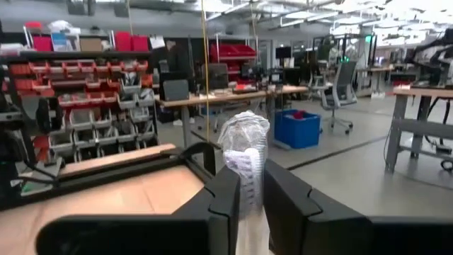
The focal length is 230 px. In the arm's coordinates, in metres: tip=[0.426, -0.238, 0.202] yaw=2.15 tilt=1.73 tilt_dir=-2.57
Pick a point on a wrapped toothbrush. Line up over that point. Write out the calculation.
Wrapped toothbrush: pixel (243, 166)
Spot straight below the gripper: (249, 167)
Offset right in the picture ~ -0.003 m
Offset up in the picture ~ -0.014 m
Picture right, in the arm's axes = (cos(yaw), sin(yaw)) = (cos(2.15), sin(2.15)) = (-0.547, 0.837)
Picture up, in the arm's axes = (-sin(yaw), cos(yaw)) = (-0.837, -0.547)
Move = offset right * picture right + offset up * picture up = -0.003 * (-0.547, 0.837) + (-0.014) * (-0.837, -0.547) = (0.013, 0.005) m
New position = tip + move = (0.426, -0.238) + (0.013, 0.005) = (0.439, -0.233) m
Length of the move = sqrt(0.013**2 + 0.005**2) = 0.014 m
Already lined up (within 0.02 m)? 0.014 < 0.02, so yes
